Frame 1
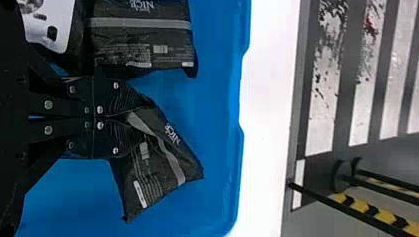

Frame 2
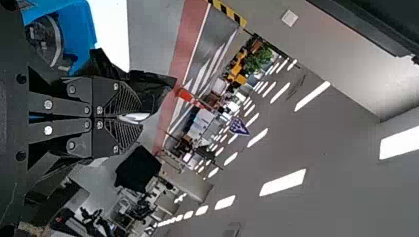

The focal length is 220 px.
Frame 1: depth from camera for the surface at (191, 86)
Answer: 10 in.
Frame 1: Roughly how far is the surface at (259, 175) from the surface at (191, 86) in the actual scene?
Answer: 8 in.
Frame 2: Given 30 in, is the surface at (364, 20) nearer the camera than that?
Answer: Nope.
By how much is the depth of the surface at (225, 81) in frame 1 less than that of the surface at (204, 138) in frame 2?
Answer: 364 in.
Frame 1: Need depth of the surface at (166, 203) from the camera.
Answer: 10 in.
